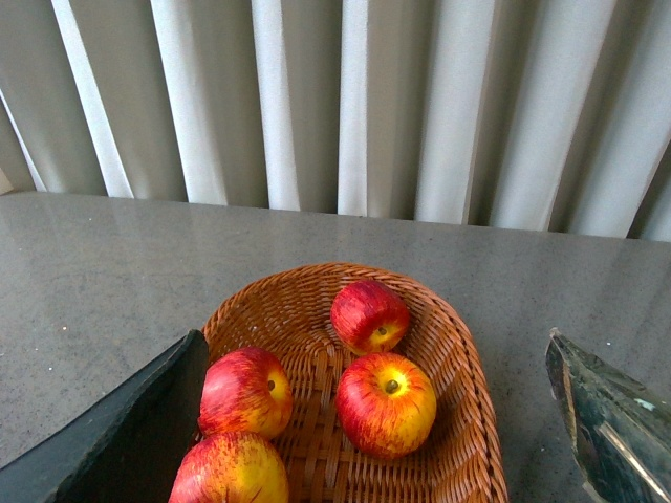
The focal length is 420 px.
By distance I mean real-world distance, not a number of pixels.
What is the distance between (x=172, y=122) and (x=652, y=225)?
2.606 feet

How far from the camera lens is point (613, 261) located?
1.941 feet

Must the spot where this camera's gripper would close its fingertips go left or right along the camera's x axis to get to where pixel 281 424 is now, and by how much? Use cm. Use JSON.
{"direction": "left", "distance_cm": 4.7}

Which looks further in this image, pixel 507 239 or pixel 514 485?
pixel 507 239

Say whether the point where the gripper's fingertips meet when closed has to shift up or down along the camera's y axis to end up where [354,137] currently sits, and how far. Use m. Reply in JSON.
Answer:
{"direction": "up", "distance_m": 0.199}

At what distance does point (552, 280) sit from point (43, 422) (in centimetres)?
58.2

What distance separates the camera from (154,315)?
0.482 m

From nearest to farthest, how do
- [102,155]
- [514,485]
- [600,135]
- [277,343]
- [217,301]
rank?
1. [514,485]
2. [277,343]
3. [217,301]
4. [600,135]
5. [102,155]

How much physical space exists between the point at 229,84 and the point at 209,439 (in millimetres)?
540

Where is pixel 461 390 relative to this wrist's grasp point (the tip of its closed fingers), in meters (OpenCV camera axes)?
(0.086, 0.078, 0.210)

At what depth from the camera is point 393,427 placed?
295 mm

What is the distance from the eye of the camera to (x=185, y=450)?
3.52 inches

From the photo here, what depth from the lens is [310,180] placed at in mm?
687

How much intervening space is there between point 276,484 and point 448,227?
1.705ft

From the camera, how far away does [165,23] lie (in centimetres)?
55.5

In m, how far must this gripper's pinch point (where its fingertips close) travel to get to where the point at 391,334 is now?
0.281

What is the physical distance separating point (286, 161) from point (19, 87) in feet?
1.475

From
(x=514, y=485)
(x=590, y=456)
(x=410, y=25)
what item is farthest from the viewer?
(x=410, y=25)

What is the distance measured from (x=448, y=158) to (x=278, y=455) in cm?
50.2

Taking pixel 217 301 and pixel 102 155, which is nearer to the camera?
pixel 217 301

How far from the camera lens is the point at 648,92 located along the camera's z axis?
54.1cm

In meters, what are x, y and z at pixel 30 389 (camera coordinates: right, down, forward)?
(-0.286, 0.124, 0.389)

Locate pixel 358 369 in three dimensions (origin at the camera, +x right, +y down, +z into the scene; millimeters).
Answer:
(18, 89, 333)

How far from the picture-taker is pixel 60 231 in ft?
2.189

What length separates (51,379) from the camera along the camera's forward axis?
399 mm

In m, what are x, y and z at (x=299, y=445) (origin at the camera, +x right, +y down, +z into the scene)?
(-0.027, 0.146, 0.322)

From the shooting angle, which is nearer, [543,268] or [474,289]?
[474,289]
